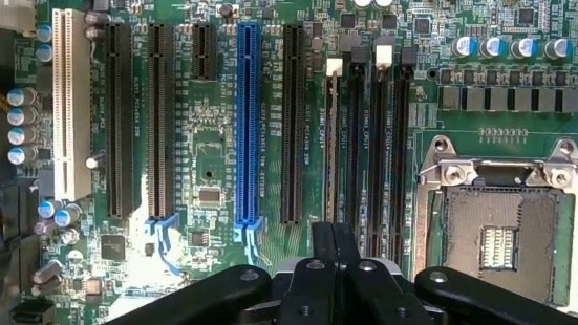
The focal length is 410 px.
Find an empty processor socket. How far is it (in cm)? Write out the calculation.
Pixel: (500, 238)
Edges: (447, 242), (553, 246)
Size in the image = √((553 - 447)² + (246 - 242)²) = 106 px
Physical size ≈ 4.8 cm
Distance from the camera = focal length × physical size / size in the image = 410 × 4.8 / 106 = 18.6 cm
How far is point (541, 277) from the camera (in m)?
0.19
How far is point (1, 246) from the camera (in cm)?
15.4
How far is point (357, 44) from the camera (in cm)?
18.5
